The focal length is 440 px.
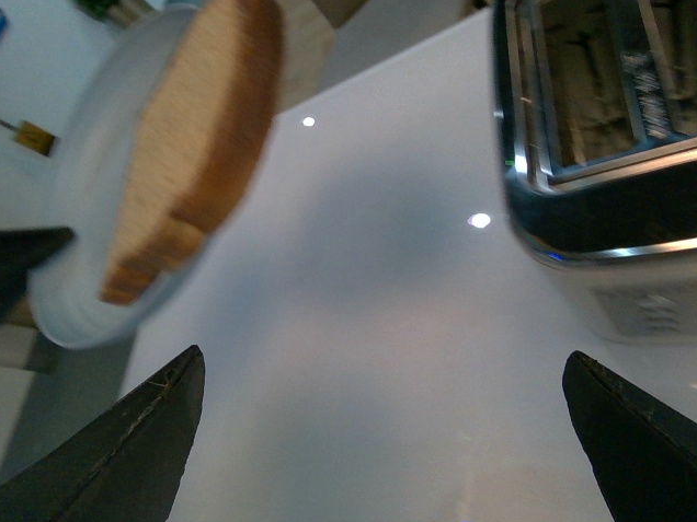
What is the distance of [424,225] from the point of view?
0.538 meters

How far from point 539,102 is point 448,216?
278mm

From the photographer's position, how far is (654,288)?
0.673 feet

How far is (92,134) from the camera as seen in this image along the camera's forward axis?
0.328m

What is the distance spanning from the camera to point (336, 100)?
77.1 cm

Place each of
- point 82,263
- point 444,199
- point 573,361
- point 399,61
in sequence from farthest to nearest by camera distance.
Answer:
point 399,61, point 444,199, point 82,263, point 573,361

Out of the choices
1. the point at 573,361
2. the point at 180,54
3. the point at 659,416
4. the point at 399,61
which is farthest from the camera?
the point at 399,61

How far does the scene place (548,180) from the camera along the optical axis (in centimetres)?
22.8

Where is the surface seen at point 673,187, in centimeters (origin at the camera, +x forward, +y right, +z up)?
(19.1, 14.3, 3.2)

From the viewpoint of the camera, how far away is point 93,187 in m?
0.314

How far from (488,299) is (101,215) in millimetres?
353

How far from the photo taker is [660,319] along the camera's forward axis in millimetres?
236

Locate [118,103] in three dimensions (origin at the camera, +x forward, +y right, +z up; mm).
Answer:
(318, -168, 115)

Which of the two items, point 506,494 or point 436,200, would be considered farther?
point 436,200

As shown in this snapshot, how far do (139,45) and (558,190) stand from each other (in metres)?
0.288

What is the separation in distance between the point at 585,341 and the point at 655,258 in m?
0.203

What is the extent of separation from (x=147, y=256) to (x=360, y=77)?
66.6 centimetres

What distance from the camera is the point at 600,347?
1.160ft

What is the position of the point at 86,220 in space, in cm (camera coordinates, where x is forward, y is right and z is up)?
(30.5, -18.5, 2.9)

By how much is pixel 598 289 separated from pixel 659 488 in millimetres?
164

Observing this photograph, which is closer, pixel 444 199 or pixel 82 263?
pixel 82 263

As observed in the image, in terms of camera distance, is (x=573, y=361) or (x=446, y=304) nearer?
(x=573, y=361)

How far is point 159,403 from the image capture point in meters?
0.080
